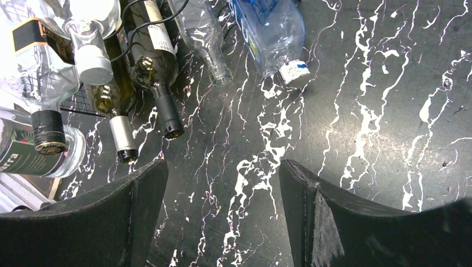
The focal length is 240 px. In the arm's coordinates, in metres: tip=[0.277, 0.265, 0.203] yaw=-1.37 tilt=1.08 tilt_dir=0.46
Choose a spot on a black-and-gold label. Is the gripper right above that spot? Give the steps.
Black-and-gold label: at (32, 33)
Where the gripper would land: (288, 167)
Gap right in the picture ≈ -0.260 m
Gap up in the picture ≈ 0.158 m
Picture right, in the arm's axes = (cos(yaw), sin(yaw)) = (cos(-1.37), sin(-1.37)) = (0.199, -0.980)
Picture up, in the arm's axes = (-sin(yaw), cos(yaw)) = (0.980, 0.199)
Move = gap right · picture right + gap up · picture up = -0.260 · (0.199, -0.980) + 0.158 · (0.980, 0.199) = (0.103, 0.286) m
Goal = tip + move = (0.277, 0.265) + (0.103, 0.286) = (0.380, 0.551) m
Length of the move = √(0.103² + 0.286²) = 0.304 m
Lined up (within 0.02 m)? 0.304 ≥ 0.02, so no
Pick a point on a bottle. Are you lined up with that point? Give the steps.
Bottle: at (153, 58)
Where the gripper would land: (288, 167)
Gap right in the picture ≈ -0.168 m
Gap up in the picture ≈ 0.154 m
Picture right, in the arm's axes = (cos(yaw), sin(yaw)) = (cos(-1.37), sin(-1.37)) = (0.199, -0.980)
Picture up, in the arm's axes = (-sin(yaw), cos(yaw)) = (0.980, 0.199)
Move = gap right · picture right + gap up · picture up = -0.168 · (0.199, -0.980) + 0.154 · (0.980, 0.199) = (0.117, 0.195) m
Goal = tip + move = (0.277, 0.265) + (0.117, 0.195) = (0.394, 0.460) m
Length of the move = √(0.117² + 0.195²) = 0.227 m
Lined up (within 0.02 m)? 0.227 ≥ 0.02, so no
